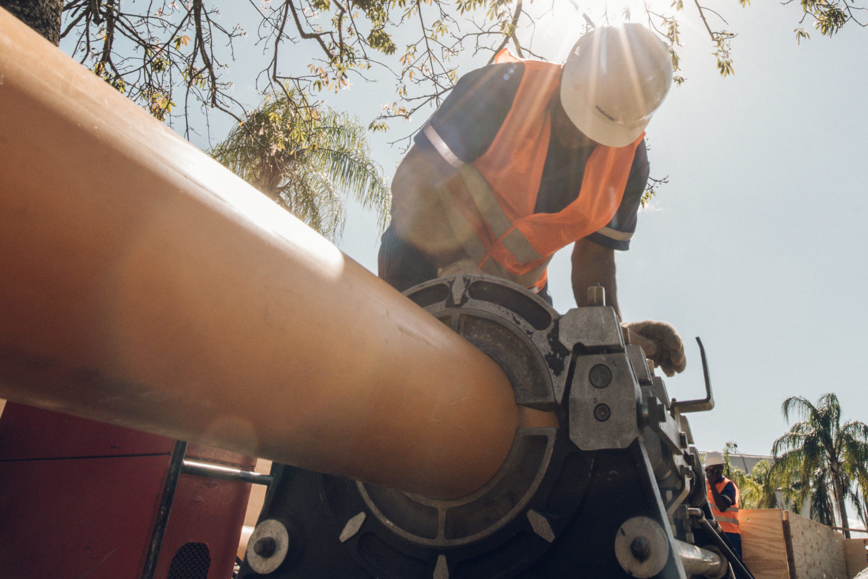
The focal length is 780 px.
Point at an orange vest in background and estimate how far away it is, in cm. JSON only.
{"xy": [518, 188], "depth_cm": 159.0}
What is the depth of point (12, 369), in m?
0.667
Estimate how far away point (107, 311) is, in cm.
66.2
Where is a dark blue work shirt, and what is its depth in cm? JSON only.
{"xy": [561, 161], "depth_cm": 170.5}
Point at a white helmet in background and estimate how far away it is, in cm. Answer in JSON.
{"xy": [616, 82], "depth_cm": 154.7}
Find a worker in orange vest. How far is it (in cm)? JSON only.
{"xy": [535, 174], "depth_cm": 160.2}
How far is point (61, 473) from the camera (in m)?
1.308
